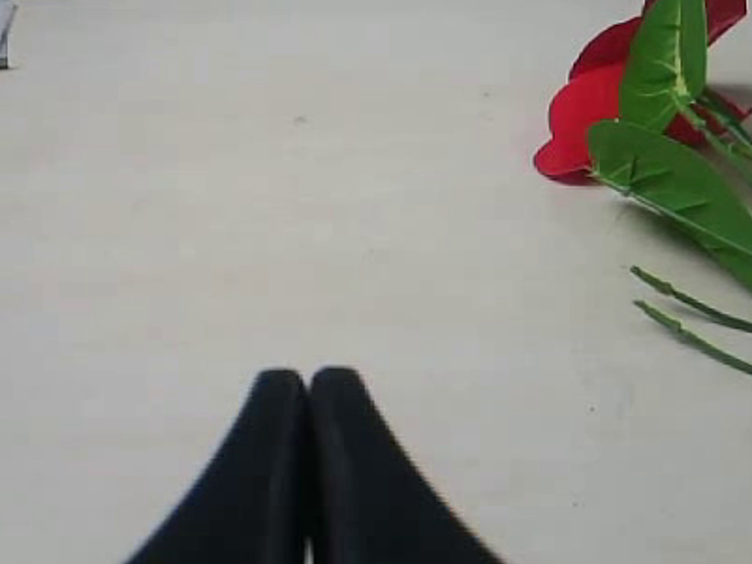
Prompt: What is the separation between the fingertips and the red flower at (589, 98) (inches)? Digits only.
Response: 14.0

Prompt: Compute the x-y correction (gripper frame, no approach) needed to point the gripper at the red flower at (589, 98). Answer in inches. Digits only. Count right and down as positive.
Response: [5.4, 1.6]

